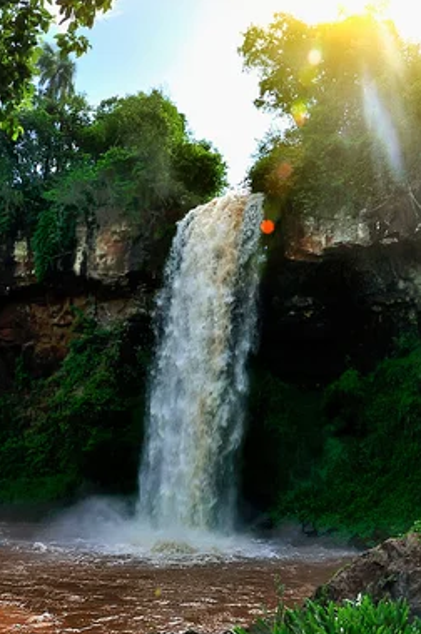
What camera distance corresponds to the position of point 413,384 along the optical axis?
16.6m

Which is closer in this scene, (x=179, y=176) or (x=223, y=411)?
(x=223, y=411)

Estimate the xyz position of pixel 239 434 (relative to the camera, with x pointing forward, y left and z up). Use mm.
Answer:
(17686, -752, -2995)

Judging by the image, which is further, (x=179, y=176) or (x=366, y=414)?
(x=179, y=176)

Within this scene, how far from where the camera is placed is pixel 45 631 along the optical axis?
853 cm

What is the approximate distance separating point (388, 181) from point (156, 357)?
7961mm

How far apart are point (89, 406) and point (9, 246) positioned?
587 centimetres

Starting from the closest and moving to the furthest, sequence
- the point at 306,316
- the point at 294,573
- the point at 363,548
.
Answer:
the point at 294,573 < the point at 363,548 < the point at 306,316

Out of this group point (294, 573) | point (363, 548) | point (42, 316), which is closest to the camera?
point (294, 573)

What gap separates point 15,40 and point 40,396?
17286 millimetres

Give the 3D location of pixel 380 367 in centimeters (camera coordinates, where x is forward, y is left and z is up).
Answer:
(1771, -437, -131)

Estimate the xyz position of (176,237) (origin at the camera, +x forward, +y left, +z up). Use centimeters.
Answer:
(1973, 96, 225)

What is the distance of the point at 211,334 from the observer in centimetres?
1826

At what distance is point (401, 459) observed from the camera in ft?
53.2

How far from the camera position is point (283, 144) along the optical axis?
62.3ft

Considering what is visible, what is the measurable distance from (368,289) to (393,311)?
2.83 ft

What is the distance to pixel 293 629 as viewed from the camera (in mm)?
5602

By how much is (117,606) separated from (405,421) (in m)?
9.11

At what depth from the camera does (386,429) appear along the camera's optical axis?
16.8 metres

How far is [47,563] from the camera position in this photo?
13501 mm

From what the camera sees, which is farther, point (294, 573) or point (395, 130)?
point (395, 130)

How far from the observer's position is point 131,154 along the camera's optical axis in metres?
20.8

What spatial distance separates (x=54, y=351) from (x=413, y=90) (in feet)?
42.4
